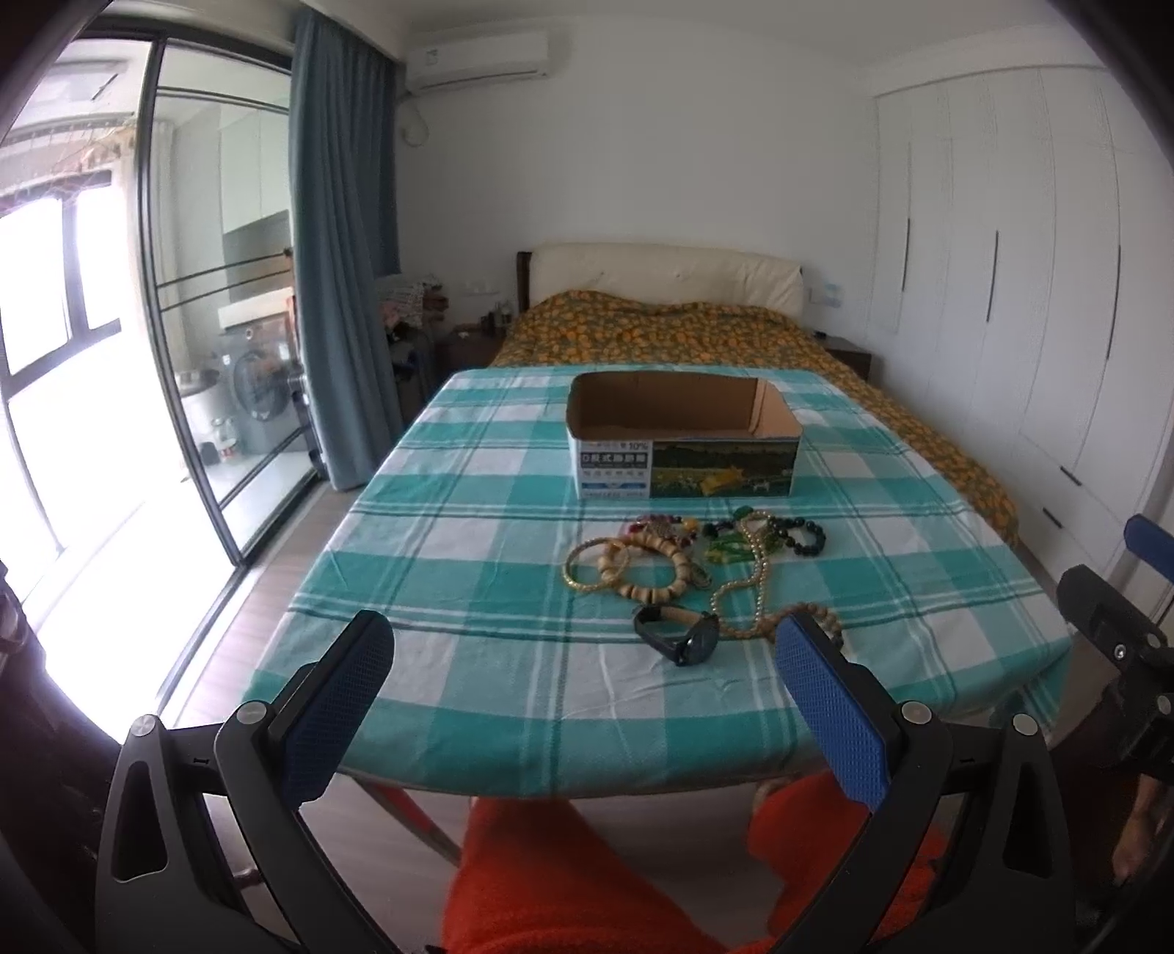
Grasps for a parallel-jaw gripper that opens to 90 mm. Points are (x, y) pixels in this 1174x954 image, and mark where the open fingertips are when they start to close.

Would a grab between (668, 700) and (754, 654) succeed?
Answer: No

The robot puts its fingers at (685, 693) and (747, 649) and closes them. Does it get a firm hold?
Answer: No

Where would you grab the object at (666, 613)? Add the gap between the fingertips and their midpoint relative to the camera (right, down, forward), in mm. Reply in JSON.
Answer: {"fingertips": [[631, 654], [690, 602]], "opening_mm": 80, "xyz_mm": [67, 118, 366]}

